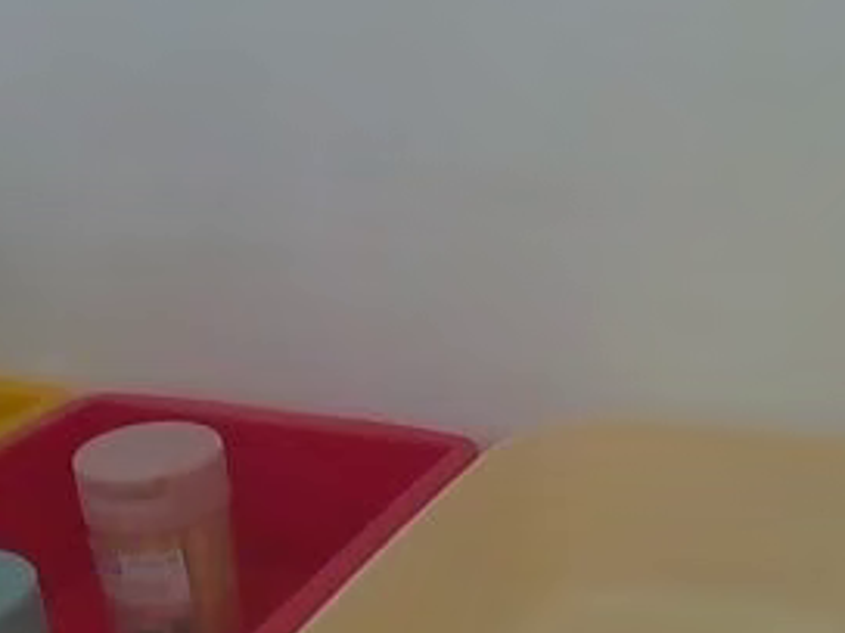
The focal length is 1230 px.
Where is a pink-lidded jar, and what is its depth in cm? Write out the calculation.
Pixel: (147, 476)
Edges: (98, 561), (232, 534)
Span in the image = √((232 − 98)² + (561 − 534)²) = 137 px
True span ≈ 4.5 cm
Depth = focal length × true span ÷ span in the image = 1230 × 4.5 ÷ 137 = 40.4 cm
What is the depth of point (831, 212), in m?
0.42
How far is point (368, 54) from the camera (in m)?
0.44
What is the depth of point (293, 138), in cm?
46.2
